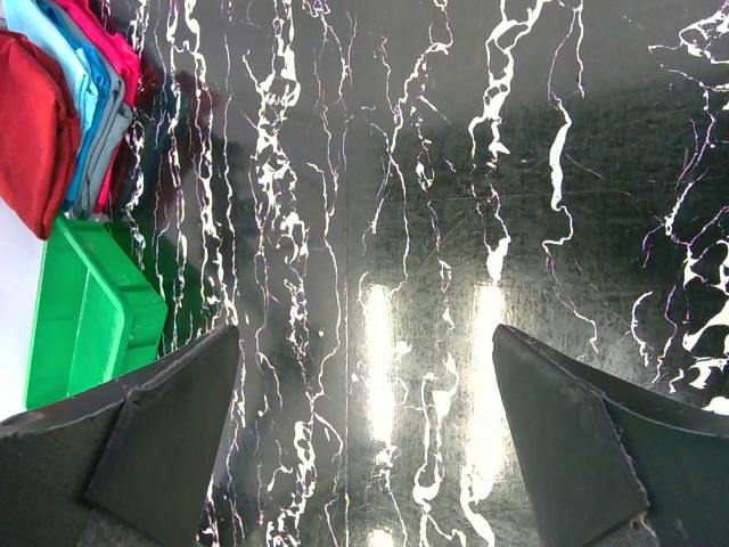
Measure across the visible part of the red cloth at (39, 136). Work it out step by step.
Real size ≈ 22.3 cm
Edges: (39, 50), (39, 236)
Size in the image = 236 − 50 = 186 px
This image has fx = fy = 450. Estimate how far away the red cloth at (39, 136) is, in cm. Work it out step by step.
Distance from the camera = focal length × real size ÷ size in the image = 450 × 22.3 ÷ 186 = 54.0 cm
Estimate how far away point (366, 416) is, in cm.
36.2
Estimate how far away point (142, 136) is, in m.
0.551
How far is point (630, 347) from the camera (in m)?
0.242
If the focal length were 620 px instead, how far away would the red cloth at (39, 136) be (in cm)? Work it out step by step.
Distance from the camera = focal length × real size ÷ size in the image = 620 × 22.3 ÷ 186 = 74.3 cm
